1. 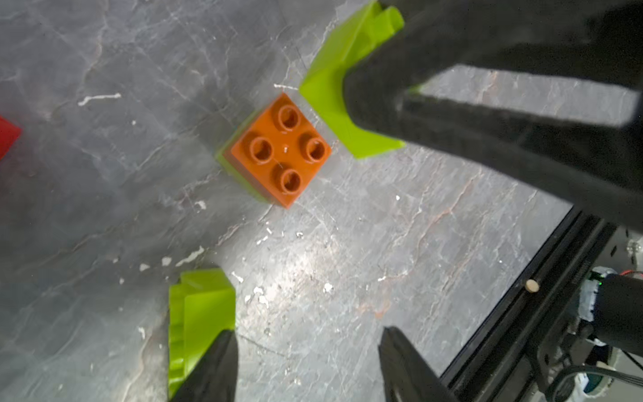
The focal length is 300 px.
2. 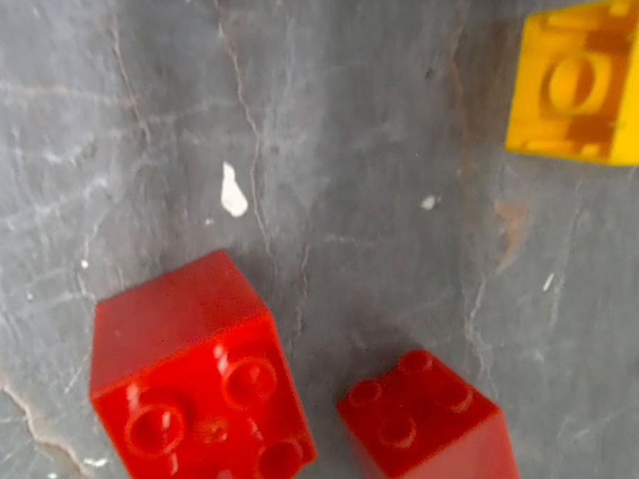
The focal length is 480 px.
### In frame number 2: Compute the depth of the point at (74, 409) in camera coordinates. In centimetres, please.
The camera's distance to the point at (74, 409) comes out to 10.7 cm.

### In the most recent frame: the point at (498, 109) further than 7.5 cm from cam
Yep.

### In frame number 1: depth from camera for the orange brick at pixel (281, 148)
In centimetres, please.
From the lens, the orange brick at pixel (281, 148) is about 11.5 cm away.

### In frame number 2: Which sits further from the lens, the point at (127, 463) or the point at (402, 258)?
When the point at (402, 258) and the point at (127, 463) are compared by camera distance, the farther is the point at (402, 258).

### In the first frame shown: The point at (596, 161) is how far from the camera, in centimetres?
The point at (596, 161) sits 6.5 cm from the camera.

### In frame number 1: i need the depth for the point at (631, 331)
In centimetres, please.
From the lens, the point at (631, 331) is about 27.6 cm away.

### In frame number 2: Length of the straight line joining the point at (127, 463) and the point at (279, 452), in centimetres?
The real-world distance between the point at (127, 463) and the point at (279, 452) is approximately 2.6 cm.

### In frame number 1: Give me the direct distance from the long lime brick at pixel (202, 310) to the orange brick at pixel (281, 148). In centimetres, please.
The estimated distance from the orange brick at pixel (281, 148) to the long lime brick at pixel (202, 310) is 6.5 cm.

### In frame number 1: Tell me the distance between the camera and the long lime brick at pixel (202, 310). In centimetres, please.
From the lens, the long lime brick at pixel (202, 310) is about 11.5 cm away.

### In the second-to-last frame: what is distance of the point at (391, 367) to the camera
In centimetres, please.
The distance between the lens and the point at (391, 367) is 8.7 cm.

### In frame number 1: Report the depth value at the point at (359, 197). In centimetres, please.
The range from the camera to the point at (359, 197) is 18.5 cm.

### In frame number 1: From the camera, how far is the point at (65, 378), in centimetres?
The picture puts the point at (65, 378) at a depth of 12.1 cm.

